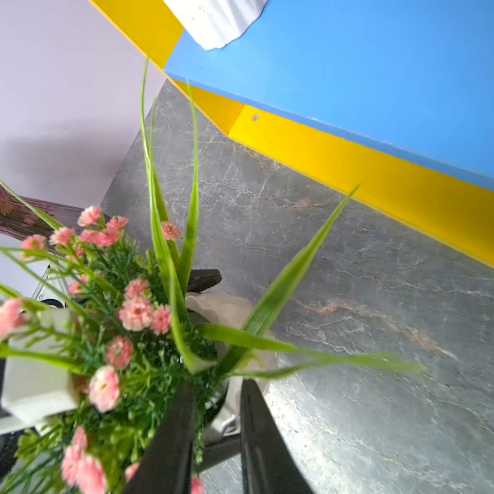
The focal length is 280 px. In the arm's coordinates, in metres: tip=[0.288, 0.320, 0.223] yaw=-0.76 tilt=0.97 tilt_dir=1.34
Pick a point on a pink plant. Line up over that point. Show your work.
Pink plant: at (103, 385)
Spot straight below the gripper: (348, 364)
Offset right in the picture ≈ -0.019 m
Offset up in the picture ≈ 0.005 m, ignoring height (the point only appears below the landing spot because of the viewpoint)
Picture right, in the arm's axes = (cos(yaw), sin(yaw)) = (cos(-0.76), sin(-0.76)) = (0.725, -0.689)
Picture up, in the arm's axes = (-sin(yaw), cos(yaw)) = (0.689, 0.725)
Move = offset right · picture right + offset up · picture up = -0.019 · (0.725, -0.689) + 0.005 · (0.689, 0.725) = (-0.010, 0.017) m
Target = tip + move = (0.288, 0.320) + (-0.010, 0.017) = (0.278, 0.337) m
Distance to move = √((-0.010)² + 0.017²) = 0.01972 m
Lined up before the move (within 0.02 m)? 0.01972 < 0.02, so yes
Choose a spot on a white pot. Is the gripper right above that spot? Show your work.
White pot: at (216, 21)
Spot straight below the gripper: (348, 364)
Offset right in the picture ≈ -0.033 m
Offset up in the picture ≈ 0.245 m
Picture right, in the arm's axes = (cos(yaw), sin(yaw)) = (cos(-0.76), sin(-0.76)) = (0.725, -0.689)
Picture up, in the arm's axes = (-sin(yaw), cos(yaw)) = (0.689, 0.725)
Move = offset right · picture right + offset up · picture up = -0.033 · (0.725, -0.689) + 0.245 · (0.689, 0.725) = (0.145, 0.200) m
Target = tip + move = (0.288, 0.320) + (0.145, 0.200) = (0.433, 0.520) m
Distance to move = √(0.145² + 0.200²) = 0.247 m
Lined up (within 0.02 m)? 0.247 ≥ 0.02, so no
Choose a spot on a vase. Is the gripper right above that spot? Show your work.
Vase: at (4, 217)
Spot straight below the gripper: (348, 364)
Offset right in the picture ≈ -0.409 m
Offset up in the picture ≈ 0.173 m
Picture right, in the arm's axes = (cos(yaw), sin(yaw)) = (cos(-0.76), sin(-0.76)) = (0.725, -0.689)
Picture up, in the arm's axes = (-sin(yaw), cos(yaw)) = (0.689, 0.725)
Move = offset right · picture right + offset up · picture up = -0.409 · (0.725, -0.689) + 0.173 · (0.689, 0.725) = (-0.177, 0.407) m
Target = tip + move = (0.288, 0.320) + (-0.177, 0.407) = (0.111, 0.727) m
Distance to move = √((-0.177)² + 0.407²) = 0.444 m
Lined up (within 0.02 m)? 0.444 ≥ 0.02, so no
